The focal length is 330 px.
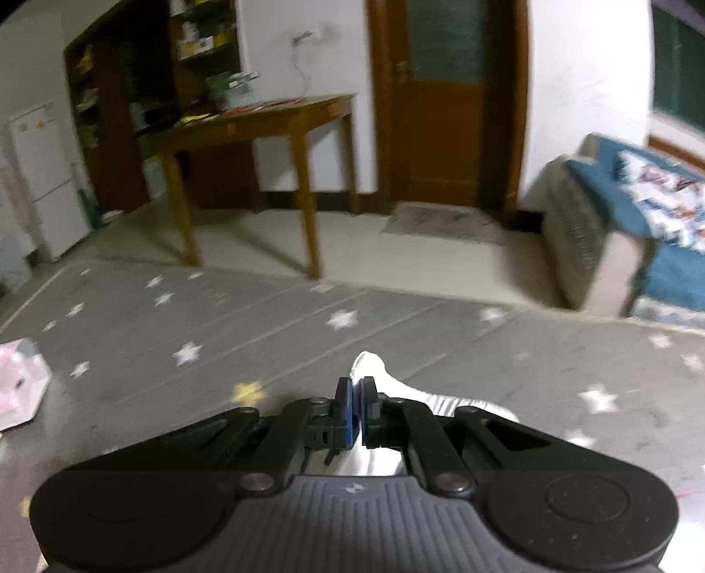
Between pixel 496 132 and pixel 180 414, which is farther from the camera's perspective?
pixel 496 132

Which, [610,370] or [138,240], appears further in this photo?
[138,240]

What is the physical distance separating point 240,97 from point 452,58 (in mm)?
1249

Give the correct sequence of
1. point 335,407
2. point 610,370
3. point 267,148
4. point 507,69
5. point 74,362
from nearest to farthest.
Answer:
point 335,407, point 610,370, point 74,362, point 507,69, point 267,148

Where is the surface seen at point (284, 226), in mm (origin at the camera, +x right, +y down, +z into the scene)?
(-429, -384, 2068)

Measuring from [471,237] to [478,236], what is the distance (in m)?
0.047

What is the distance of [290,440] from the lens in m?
0.068

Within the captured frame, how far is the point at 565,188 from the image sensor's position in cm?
132.9

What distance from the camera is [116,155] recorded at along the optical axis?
8.325 ft

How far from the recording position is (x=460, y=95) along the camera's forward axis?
1695mm

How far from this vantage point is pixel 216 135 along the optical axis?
1236 mm

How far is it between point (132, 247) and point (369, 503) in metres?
2.644

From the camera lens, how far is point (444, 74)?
1.665m

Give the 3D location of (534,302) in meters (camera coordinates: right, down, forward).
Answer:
(0.789, 0.062, 1.291)

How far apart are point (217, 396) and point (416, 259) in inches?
58.32

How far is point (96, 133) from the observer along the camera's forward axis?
2.411 meters

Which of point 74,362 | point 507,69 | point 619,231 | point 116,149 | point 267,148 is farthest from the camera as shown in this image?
point 116,149

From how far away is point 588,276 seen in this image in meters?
1.026

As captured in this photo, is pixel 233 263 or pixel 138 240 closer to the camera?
pixel 233 263

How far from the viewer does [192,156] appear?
7.316 ft

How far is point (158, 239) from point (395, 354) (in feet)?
7.888

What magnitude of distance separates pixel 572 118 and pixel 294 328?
1.909 metres

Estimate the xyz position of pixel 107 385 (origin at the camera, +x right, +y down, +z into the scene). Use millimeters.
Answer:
(-232, 89, 239)
